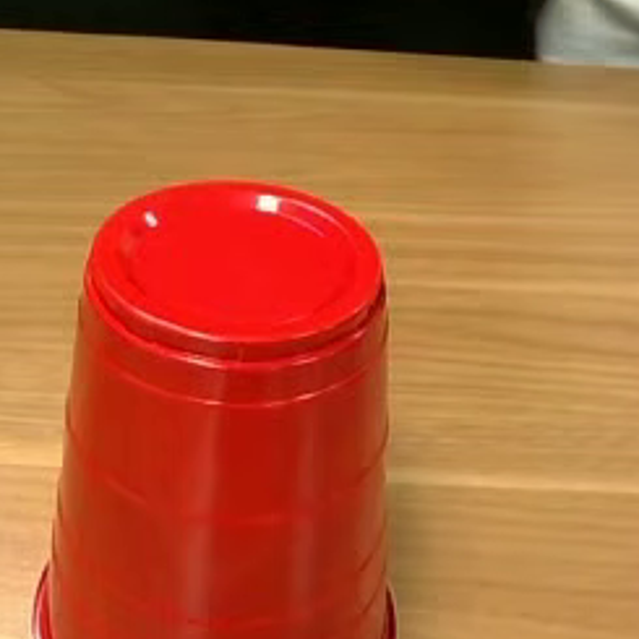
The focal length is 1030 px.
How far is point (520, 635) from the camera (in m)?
0.269
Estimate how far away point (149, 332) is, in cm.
19.3
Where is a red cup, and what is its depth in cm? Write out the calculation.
Pixel: (215, 627)
Edge pixels: (61, 483), (382, 483)
Size in pixels = 382 - 61 = 321 px
Real size: about 7.0 cm
Distance = focal length * real size / size in pixels = 1030 * 7.0 / 321 = 22.5 cm
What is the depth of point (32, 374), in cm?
34.6
